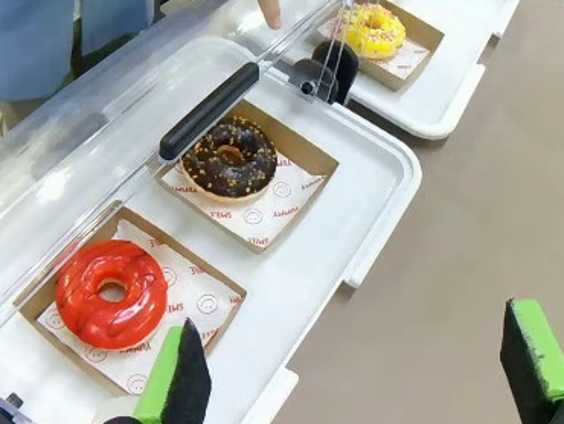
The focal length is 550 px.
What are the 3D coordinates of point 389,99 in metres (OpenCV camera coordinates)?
(0.127, -0.131, 0.634)

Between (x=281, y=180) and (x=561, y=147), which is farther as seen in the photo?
(x=561, y=147)

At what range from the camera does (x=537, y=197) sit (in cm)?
61.4

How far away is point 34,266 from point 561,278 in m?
0.53

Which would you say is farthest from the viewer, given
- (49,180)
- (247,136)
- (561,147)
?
(561,147)

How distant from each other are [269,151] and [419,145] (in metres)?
0.19

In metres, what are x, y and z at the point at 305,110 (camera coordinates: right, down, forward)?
(0.025, -0.110, 0.593)

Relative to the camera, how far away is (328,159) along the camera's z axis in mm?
543

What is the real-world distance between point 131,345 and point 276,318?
0.13 m

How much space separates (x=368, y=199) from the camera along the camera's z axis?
1.827ft

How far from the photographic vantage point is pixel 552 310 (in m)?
0.54

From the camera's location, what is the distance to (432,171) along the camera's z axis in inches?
23.69

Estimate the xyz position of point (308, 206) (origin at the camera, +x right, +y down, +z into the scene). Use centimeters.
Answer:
(2.5, -0.5, 53.0)

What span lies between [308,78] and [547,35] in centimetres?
50.8

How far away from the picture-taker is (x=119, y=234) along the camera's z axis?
0.47 metres

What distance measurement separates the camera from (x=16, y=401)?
351 millimetres

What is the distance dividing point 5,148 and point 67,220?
0.267 feet

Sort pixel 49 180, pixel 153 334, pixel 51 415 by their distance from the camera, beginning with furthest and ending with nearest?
1. pixel 153 334
2. pixel 51 415
3. pixel 49 180

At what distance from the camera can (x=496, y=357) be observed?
496 millimetres

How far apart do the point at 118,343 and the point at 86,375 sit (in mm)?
43

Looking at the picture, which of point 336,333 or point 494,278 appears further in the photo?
point 494,278

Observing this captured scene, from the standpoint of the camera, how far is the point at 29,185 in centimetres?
31.0
